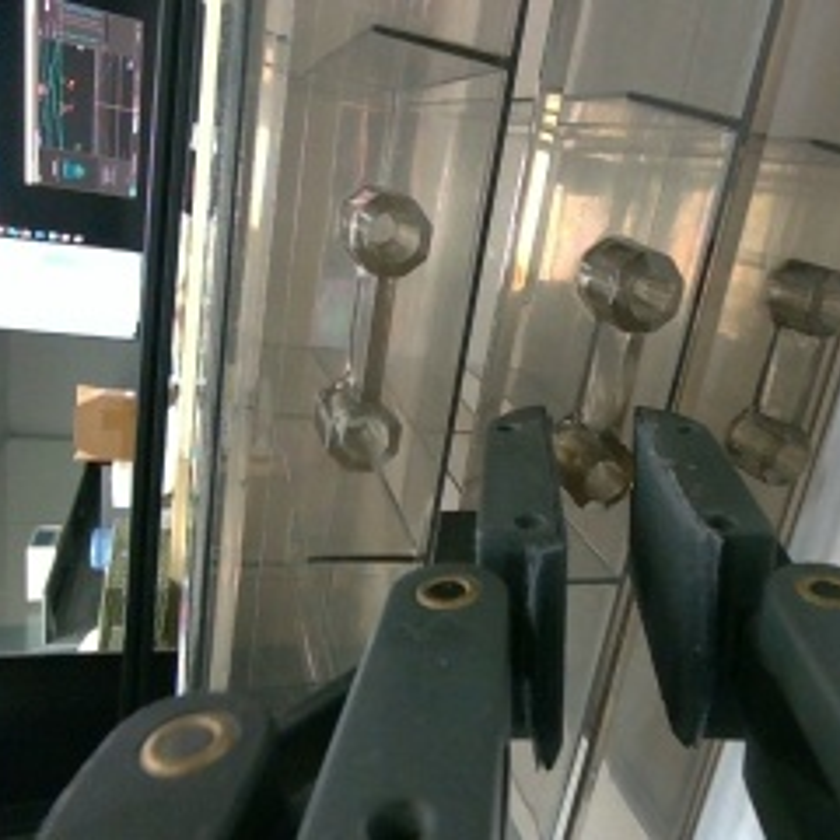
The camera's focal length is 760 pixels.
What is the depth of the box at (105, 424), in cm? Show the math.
Real span: about 17.8 cm
Opposite edges: (105, 390), (105, 460)
Span in the image = 460 - 390 = 70 px
Depth = focal length * real span / span in the image = 760 * 17.8 / 70 = 193.3 cm
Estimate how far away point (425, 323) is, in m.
0.089
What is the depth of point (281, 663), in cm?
9.8
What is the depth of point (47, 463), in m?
2.879
